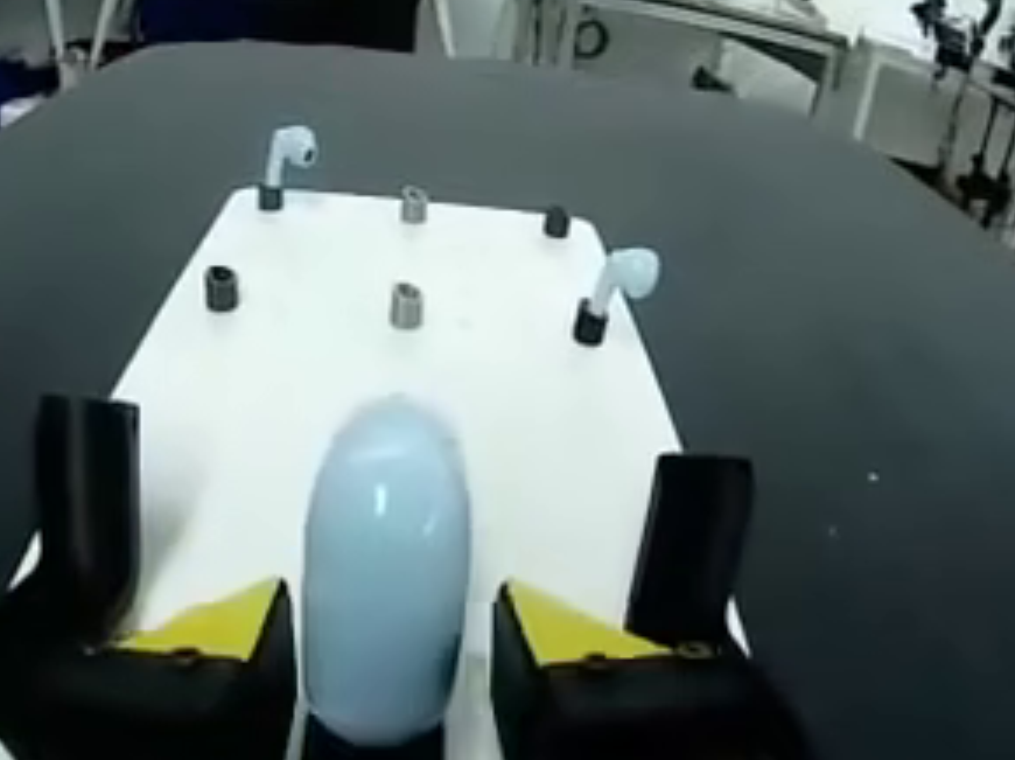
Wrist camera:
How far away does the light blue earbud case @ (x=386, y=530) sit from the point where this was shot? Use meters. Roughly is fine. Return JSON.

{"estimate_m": 0.09}

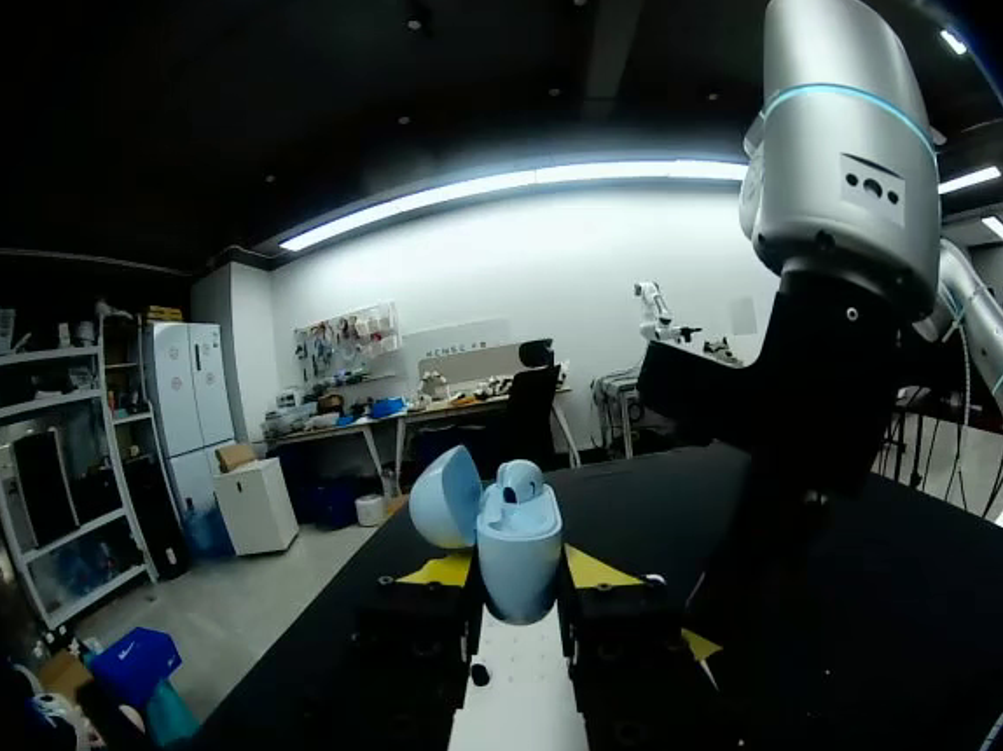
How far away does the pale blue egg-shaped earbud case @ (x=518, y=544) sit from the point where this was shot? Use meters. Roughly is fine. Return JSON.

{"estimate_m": 0.09}

